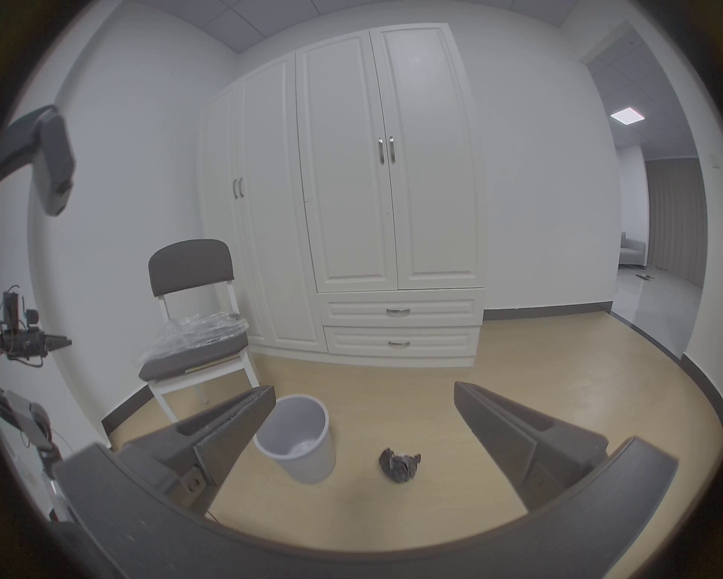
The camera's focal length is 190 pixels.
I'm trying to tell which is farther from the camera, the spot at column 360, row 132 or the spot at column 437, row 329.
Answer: the spot at column 437, row 329
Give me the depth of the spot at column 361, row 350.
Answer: 1.024 meters
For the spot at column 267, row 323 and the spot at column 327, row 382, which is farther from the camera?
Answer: the spot at column 267, row 323
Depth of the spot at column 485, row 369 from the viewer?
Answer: 0.871 meters
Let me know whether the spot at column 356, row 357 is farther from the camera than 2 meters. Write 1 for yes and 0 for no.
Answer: 0
